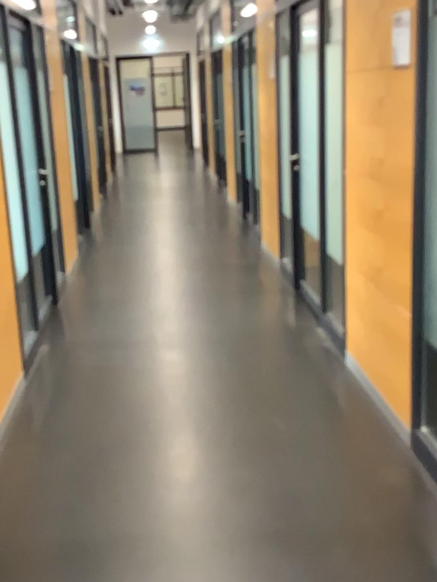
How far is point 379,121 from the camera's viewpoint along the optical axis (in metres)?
3.40

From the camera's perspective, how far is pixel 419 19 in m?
2.80

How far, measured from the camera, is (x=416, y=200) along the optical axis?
300 centimetres

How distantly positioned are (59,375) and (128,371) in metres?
0.39

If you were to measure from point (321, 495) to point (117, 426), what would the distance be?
1.09m

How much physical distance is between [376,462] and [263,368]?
1.18 metres

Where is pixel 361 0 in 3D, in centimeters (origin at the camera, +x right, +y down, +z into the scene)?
(66, -134, 349)

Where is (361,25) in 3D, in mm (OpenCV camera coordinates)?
(666, -1233, 3523)

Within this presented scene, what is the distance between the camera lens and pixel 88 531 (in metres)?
2.75

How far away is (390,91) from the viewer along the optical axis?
126 inches

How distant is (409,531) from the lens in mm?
2705

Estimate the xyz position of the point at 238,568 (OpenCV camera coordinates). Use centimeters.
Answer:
(6, 90, 252)

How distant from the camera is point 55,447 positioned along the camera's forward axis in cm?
341

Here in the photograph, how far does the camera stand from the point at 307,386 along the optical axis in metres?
4.01

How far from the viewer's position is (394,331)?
3304mm
